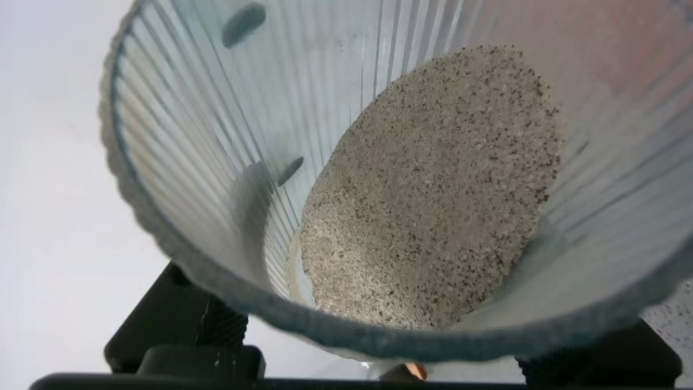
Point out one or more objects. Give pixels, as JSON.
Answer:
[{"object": "cup", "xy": [357, 172]}]

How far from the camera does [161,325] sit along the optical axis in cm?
7.6

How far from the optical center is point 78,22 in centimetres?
26.3
